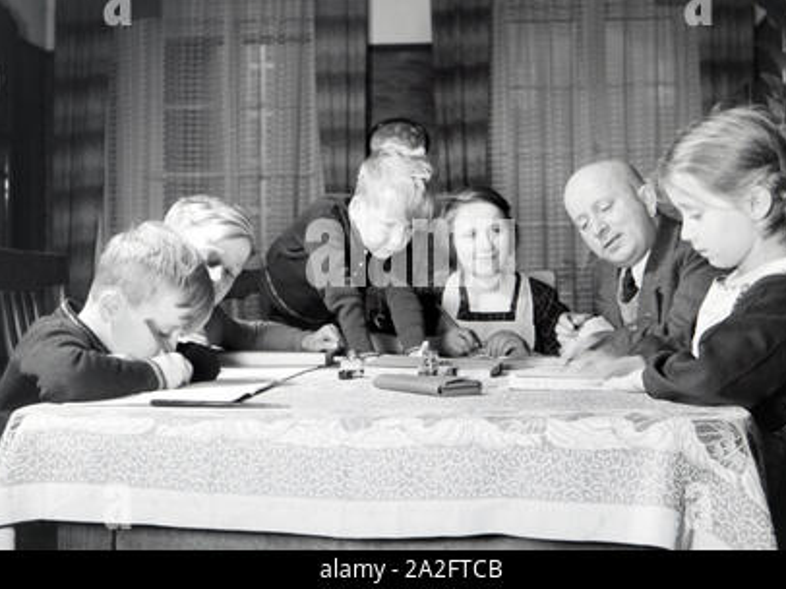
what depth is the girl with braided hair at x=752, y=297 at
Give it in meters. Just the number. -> 1.86
